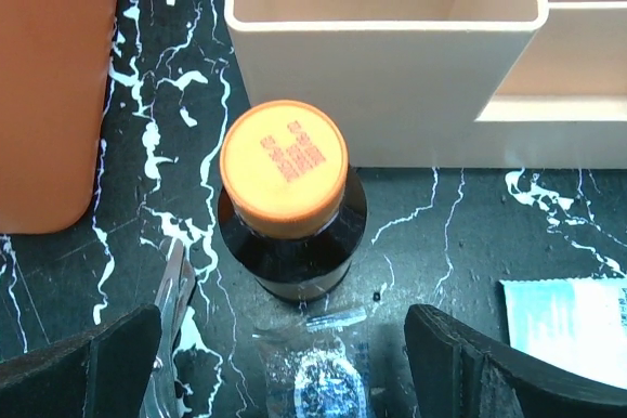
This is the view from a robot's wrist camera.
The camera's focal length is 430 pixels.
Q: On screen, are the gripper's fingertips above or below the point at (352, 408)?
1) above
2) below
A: 1
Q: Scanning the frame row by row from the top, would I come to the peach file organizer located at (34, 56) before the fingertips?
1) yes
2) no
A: 1
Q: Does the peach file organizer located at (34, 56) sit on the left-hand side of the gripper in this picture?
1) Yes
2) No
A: 1
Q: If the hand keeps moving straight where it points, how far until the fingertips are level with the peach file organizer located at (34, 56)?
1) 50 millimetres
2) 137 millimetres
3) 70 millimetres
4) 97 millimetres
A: 3
